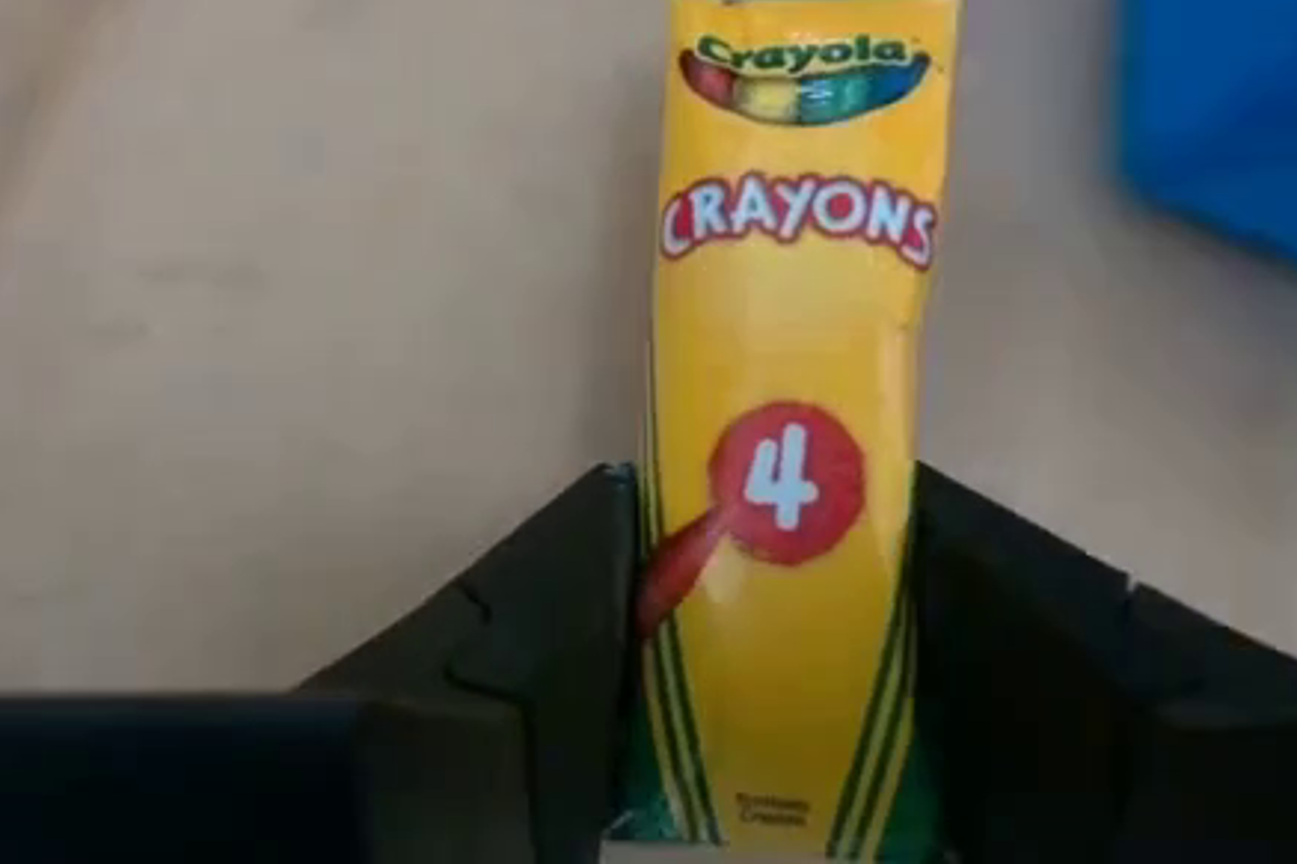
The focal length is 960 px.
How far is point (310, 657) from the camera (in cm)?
10.4
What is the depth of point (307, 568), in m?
0.106
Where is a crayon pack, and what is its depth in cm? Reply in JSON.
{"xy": [793, 390], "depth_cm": 9.0}
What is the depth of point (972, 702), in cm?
8.1
